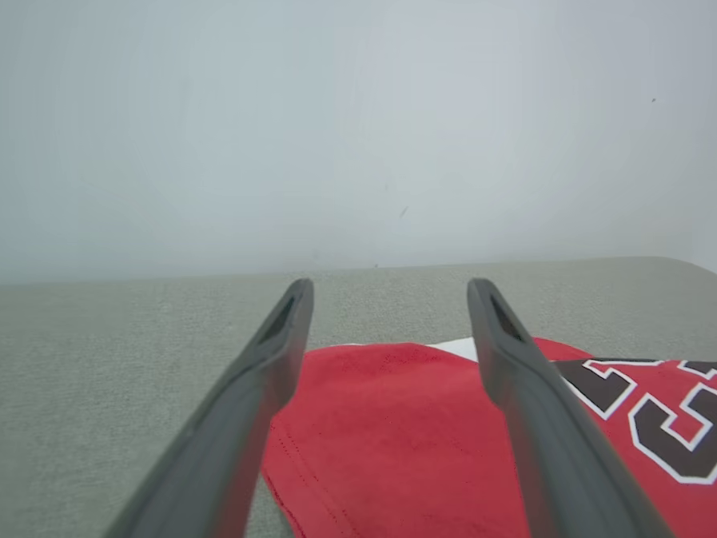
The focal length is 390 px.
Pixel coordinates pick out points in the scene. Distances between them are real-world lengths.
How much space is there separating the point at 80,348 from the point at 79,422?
6.2cm

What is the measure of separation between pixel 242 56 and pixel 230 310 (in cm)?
26.3

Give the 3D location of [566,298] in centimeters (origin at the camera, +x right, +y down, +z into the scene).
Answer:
(22.1, 3.2, 40.4)

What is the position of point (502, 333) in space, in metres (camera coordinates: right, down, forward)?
(0.032, 0.015, 0.086)

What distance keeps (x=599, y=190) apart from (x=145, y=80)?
63.5 cm

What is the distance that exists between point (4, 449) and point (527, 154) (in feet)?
1.913

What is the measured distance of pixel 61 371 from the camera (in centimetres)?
23.6

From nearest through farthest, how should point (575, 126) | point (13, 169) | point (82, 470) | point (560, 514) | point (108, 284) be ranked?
point (560, 514), point (82, 470), point (108, 284), point (13, 169), point (575, 126)

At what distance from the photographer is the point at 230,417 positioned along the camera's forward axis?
2.74 inches

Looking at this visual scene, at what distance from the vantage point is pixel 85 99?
0.381 m

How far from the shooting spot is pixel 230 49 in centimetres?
38.7

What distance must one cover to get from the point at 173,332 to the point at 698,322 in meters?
0.519

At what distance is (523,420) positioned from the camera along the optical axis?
0.235ft

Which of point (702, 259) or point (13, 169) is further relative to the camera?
point (702, 259)

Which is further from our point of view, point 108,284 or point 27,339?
point 108,284

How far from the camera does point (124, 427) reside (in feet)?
0.684

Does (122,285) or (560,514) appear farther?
(122,285)

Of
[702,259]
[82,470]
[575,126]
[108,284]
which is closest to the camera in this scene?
[82,470]

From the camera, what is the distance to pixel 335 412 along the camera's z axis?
0.210 m

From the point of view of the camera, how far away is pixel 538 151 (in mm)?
532

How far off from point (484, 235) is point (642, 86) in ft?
1.017

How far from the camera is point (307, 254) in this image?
0.526 m

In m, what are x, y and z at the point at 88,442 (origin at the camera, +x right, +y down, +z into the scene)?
(-0.132, 0.085, 0.199)
